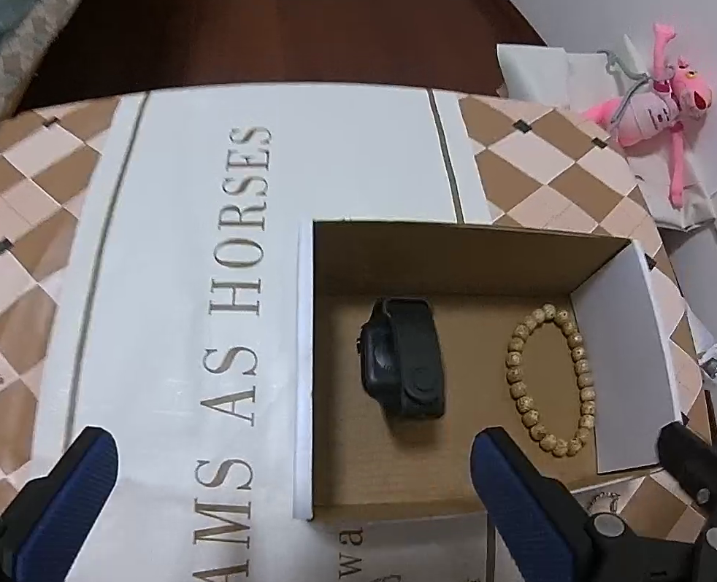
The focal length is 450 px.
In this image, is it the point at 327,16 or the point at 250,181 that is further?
the point at 327,16

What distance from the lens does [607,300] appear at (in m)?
0.230

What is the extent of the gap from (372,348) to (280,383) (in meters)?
0.054

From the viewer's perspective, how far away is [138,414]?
0.205 m

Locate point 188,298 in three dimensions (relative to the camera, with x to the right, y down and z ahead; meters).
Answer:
(-0.094, 0.004, 0.236)

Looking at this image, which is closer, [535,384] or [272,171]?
[535,384]

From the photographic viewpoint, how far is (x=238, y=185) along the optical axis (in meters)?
0.273

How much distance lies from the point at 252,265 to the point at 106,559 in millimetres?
182

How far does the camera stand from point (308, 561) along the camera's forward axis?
0.613ft

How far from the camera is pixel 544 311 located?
10.00 inches

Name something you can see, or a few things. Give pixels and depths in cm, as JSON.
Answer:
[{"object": "tablecloth", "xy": [171, 243], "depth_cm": 24.9}]

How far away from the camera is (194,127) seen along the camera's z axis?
0.291 m

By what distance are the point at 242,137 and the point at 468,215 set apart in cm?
16.2

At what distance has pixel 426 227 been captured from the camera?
19.5 cm

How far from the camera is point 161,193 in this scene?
26.3 cm

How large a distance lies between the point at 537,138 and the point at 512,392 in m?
0.211

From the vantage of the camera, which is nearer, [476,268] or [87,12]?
[476,268]

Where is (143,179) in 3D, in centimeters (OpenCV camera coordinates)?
(-14.0, -7.6, 26.7)
